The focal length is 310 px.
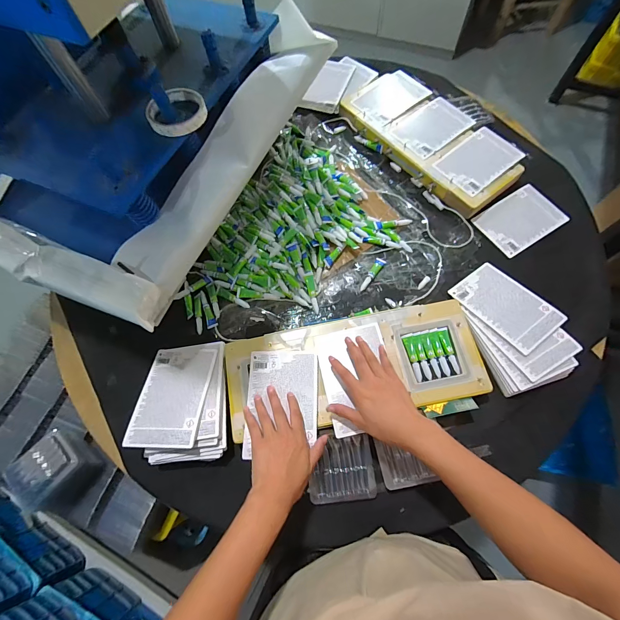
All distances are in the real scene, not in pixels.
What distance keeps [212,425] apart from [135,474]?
17.2 centimetres

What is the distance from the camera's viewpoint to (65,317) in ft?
2.072

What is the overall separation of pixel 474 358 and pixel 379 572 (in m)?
0.339

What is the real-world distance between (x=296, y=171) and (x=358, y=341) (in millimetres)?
424

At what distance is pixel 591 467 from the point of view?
3.814 feet

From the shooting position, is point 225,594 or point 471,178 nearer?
point 225,594

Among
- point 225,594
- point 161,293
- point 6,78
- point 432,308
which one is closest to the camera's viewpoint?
point 225,594

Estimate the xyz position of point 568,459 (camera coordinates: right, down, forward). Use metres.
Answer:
(0.992, 0.574, 1.202)

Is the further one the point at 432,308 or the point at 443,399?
the point at 432,308

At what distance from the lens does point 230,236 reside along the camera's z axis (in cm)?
65.8

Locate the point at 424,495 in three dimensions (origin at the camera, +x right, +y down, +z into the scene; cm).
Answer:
(17.5, 28.4, 48.0)

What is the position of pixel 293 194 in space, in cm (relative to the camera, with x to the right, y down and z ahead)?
(-3.6, -24.7, 67.1)

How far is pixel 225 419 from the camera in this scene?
511 millimetres

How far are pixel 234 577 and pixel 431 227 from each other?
0.658 metres

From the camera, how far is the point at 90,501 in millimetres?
610

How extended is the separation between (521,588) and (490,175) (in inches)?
27.10

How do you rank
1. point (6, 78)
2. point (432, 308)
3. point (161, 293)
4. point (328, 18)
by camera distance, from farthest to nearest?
point (328, 18) → point (6, 78) → point (432, 308) → point (161, 293)

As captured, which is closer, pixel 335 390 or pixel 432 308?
pixel 335 390

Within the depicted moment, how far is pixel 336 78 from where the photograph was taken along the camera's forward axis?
82.6 cm

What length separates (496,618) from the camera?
236mm

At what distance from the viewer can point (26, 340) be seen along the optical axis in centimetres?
73.9

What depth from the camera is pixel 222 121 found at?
1.745 feet

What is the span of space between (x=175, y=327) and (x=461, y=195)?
2.084 ft
